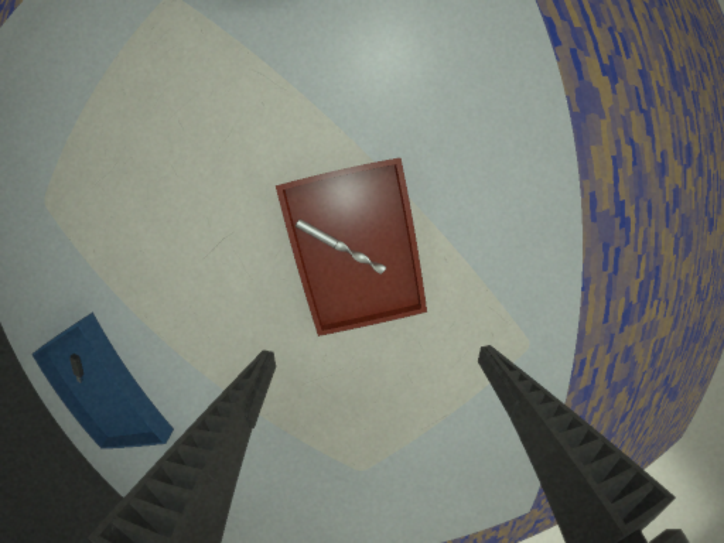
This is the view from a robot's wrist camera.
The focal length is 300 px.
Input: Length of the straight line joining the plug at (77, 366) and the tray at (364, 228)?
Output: 403 mm
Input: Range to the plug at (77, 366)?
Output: 254 mm
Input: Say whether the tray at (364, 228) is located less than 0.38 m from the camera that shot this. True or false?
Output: true
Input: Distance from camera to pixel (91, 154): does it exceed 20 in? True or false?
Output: false
